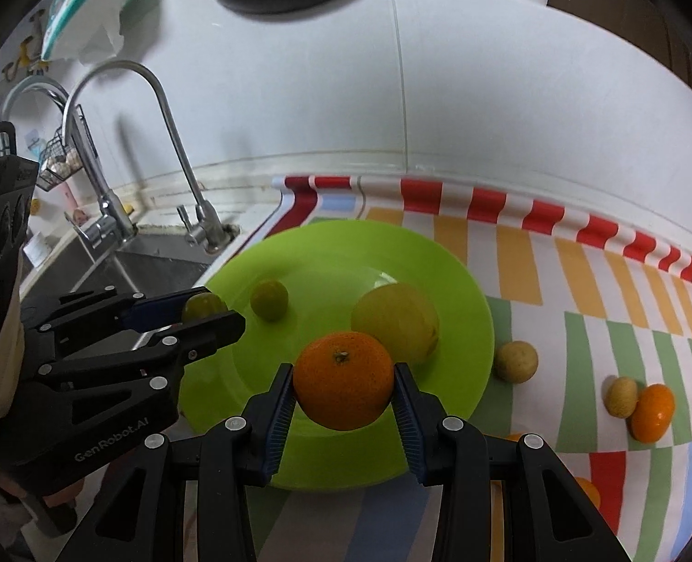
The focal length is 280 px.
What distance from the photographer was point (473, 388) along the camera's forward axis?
0.438 feet

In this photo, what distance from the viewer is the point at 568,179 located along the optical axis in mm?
218

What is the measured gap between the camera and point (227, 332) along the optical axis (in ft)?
0.46

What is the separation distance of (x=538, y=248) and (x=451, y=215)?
10.1 centimetres

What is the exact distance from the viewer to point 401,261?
22.4cm

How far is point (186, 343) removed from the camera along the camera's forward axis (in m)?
0.11

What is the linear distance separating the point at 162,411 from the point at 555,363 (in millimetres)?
222

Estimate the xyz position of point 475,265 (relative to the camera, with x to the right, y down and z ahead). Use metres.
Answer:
(0.112, -0.014, 0.228)

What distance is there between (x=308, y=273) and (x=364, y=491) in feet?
0.56

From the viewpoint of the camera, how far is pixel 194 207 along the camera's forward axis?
0.40m

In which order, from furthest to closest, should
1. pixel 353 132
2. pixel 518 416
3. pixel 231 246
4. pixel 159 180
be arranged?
pixel 159 180 → pixel 231 246 → pixel 353 132 → pixel 518 416

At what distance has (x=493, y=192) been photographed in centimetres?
24.5

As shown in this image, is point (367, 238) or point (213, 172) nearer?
point (367, 238)

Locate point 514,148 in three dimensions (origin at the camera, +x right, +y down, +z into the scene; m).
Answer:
(0.171, -0.136, 0.226)

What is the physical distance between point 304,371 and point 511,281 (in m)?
0.19

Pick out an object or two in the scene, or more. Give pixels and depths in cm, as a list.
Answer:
- lime-green plate (339, 249): 24.6 cm
- orange (343, 380): 9.5 cm
- tan fruit (517, 362): 13.8 cm
- larger yellow-green fruit (397, 320): 14.1 cm
- small green fruit (204, 305): 14.2 cm

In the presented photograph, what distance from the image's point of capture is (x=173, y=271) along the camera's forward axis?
0.32 meters
